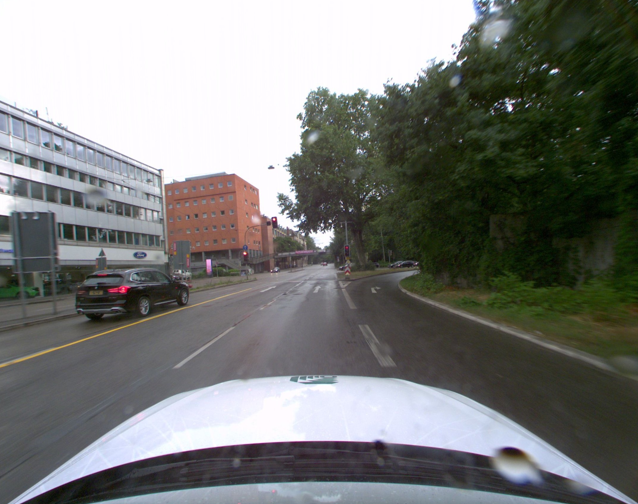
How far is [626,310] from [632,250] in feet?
6.74

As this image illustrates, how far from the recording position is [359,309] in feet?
31.9

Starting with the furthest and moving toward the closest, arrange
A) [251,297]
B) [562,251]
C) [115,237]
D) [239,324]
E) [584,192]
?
1. [115,237]
2. [251,297]
3. [562,251]
4. [584,192]
5. [239,324]

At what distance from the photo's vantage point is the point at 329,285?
2103cm

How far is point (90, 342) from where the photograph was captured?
600 cm

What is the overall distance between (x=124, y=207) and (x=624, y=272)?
147 feet

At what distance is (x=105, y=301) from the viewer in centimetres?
825

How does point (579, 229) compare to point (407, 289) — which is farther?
point (407, 289)

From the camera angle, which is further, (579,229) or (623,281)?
(579,229)

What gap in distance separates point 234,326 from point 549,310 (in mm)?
7275

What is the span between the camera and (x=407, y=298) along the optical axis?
1312 centimetres

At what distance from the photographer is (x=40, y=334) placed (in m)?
7.02

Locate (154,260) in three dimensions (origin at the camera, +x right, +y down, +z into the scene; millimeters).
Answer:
(-22941, 1095, 39026)

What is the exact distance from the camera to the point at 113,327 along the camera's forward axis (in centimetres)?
771

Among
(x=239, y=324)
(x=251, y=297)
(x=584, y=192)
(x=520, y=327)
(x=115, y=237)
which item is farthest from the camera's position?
(x=115, y=237)

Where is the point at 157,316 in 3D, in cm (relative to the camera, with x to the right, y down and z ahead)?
(-533, 210, 918)

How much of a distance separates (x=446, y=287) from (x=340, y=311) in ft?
26.2

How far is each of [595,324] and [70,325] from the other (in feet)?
41.6

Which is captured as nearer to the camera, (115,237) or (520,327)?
(520,327)

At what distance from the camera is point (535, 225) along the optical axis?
406 inches

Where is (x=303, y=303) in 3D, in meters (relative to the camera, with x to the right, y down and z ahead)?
(-0.66, 2.05, 11.46)

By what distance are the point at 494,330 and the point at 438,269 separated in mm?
10383

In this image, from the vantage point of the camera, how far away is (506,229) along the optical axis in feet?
38.9
